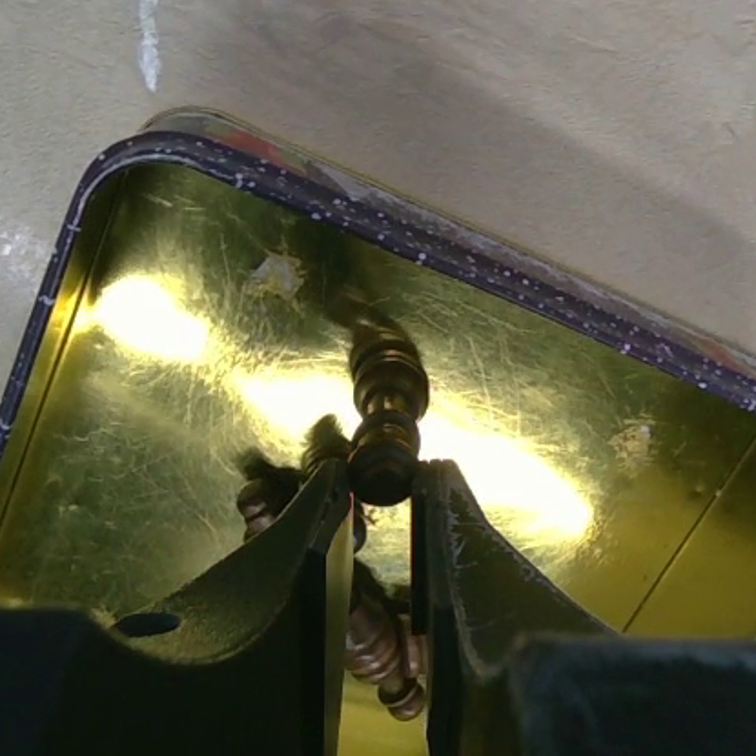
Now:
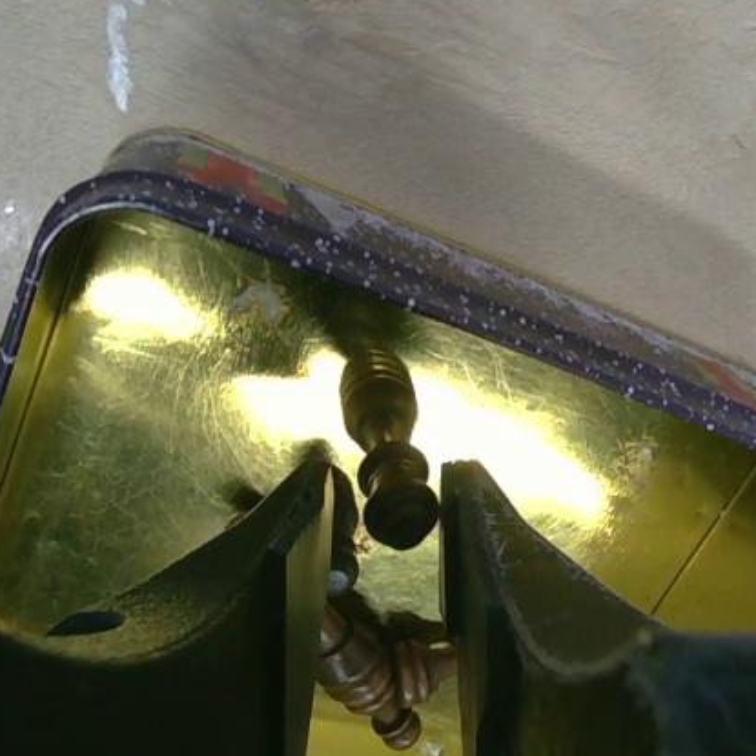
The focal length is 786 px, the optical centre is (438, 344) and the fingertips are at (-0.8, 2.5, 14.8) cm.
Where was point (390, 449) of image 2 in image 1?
[385, 416]
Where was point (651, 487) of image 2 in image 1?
[648, 464]
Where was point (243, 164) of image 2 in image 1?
[263, 140]
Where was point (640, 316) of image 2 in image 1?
[637, 296]
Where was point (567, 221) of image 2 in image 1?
[568, 203]
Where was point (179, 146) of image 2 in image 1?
[205, 120]
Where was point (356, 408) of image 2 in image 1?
[364, 384]
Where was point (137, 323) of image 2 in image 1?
[160, 292]
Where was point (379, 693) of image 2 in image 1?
[385, 661]
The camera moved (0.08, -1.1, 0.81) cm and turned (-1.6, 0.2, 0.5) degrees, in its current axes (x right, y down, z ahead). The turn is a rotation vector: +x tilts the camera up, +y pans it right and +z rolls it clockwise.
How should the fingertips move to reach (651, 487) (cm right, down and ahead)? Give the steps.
In image 1: (648, 464)
Lens distortion: small
Corrected for the turn = (648, 464) rotated by (1.6, -0.2, -0.5) degrees = (645, 440)
Disparity in y = 440 - 487 = -47 px
Pixels from centre = 440 - 344 = 96 px
Depth = (focal length · move down - pixels from centre · move ahead) / disparity = (786 · (-1.1) - 96 · 0.81) / (-47) = (-864.6 - 77.76) / (-47) = -942.36 / (-47) = 20.1 cm
Right of the camera = (x - centre x) · depth / focal length = (651 - 438) · 20.1 / 786 = 5.4 cm
Down from the camera = (y - centre y) · depth / focal length = (487 - 344) · 20.1 / 786 = 3.7 cm
From the fingertips = (right, down, depth) - fingertips = (5.4, 3.7, 20.1) - (-0.8, 2.5, 14.8) = (6.2, 1.2, 5.3) cm
Would the fingertips close on that exact spot? no
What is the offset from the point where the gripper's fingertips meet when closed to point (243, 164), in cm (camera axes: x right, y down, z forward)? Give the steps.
In image 1: (263, 140)
Lens distortion: small
Corrected for the turn = (263, 140) rotated by (1.6, -0.2, -0.5) degrees = (257, 118)
Disparity in y = 118 - 164 = -46 px
Pixels from centre = 118 - 344 = -226 px
Depth = (focal length · move down - pixels from centre · move ahead) / disparity = (786 · (-1.1) - (-226) · 0.81) / (-46) = (-864.6 - (-183.06)) / (-46) = -681.54 / (-46) = 14.8 cm
Right of the camera = (x - centre x) · depth / focal length = (243 - 438) · 14.8 / 786 = -3.7 cm
Down from the camera = (y - centre y) · depth / focal length = (164 - 344) · 14.8 / 786 = -3.4 cm
From the fingertips = (right, down, depth) - fingertips = (-3.7, -3.4, 14.8) - (-0.8, 2.5, 14.8) = (-2.9, -5.9, 0.0) cm
Would the fingertips close on that exact spot? no
